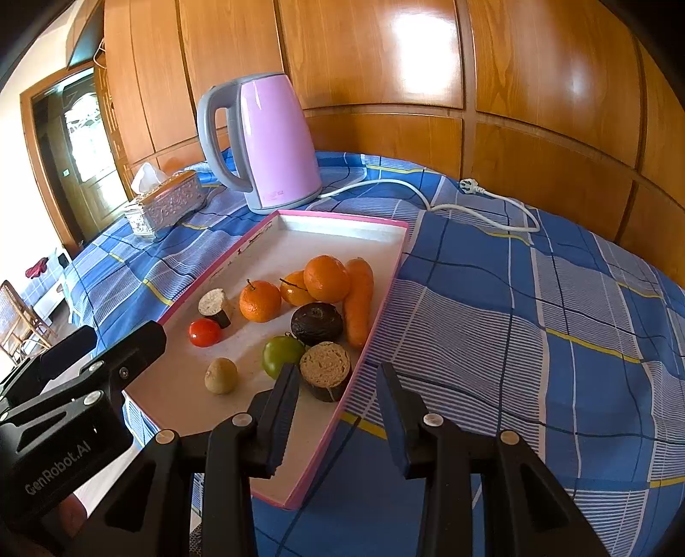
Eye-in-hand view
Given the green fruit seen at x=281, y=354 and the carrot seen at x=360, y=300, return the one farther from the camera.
The carrot is the more distant one.
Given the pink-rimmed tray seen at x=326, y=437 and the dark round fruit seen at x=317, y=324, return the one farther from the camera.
The dark round fruit is the more distant one.
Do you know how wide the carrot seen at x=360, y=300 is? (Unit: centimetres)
It measures about 2.4 cm.
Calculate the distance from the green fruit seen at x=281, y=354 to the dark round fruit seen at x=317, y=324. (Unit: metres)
Approximately 0.039 m.
